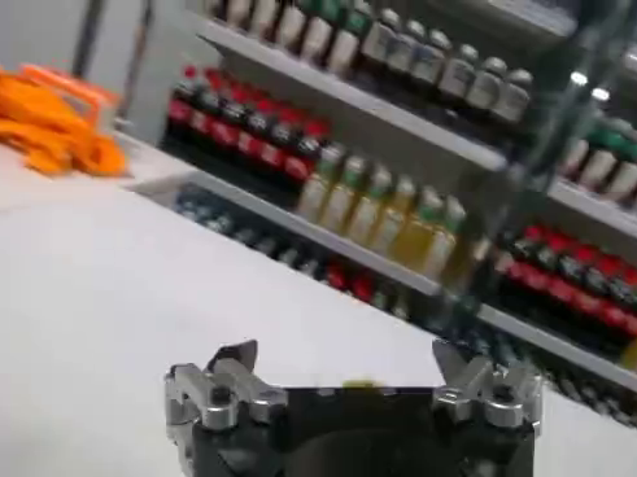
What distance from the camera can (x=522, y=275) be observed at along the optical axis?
1115mm

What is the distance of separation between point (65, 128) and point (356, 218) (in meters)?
0.70

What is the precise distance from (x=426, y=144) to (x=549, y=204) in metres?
0.42

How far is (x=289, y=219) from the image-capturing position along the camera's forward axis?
45.07 inches

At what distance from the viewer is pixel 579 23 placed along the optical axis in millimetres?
1018

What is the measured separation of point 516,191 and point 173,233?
0.77 metres

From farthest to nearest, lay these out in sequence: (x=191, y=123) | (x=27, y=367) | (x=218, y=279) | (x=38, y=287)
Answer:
1. (x=191, y=123)
2. (x=218, y=279)
3. (x=38, y=287)
4. (x=27, y=367)

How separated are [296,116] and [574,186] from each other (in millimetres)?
739

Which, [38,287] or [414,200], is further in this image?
[414,200]

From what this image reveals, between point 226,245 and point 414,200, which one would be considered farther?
point 414,200

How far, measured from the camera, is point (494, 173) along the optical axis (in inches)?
44.55

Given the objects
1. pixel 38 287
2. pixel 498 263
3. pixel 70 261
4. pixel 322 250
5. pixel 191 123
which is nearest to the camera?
pixel 38 287

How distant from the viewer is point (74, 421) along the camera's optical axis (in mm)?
267

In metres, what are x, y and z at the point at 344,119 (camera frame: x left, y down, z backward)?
(-0.084, -0.385, -1.394)

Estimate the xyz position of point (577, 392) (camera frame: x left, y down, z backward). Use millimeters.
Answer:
(-768, 455, -1243)

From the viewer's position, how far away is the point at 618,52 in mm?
892

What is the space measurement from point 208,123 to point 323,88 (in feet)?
1.05

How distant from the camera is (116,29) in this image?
5.765 feet

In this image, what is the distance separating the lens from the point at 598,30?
0.90 m

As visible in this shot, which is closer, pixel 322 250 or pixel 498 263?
pixel 498 263

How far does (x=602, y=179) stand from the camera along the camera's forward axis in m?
1.07

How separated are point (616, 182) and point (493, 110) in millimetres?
357

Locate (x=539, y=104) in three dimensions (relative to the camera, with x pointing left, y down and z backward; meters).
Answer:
(-0.539, -0.328, -1.039)
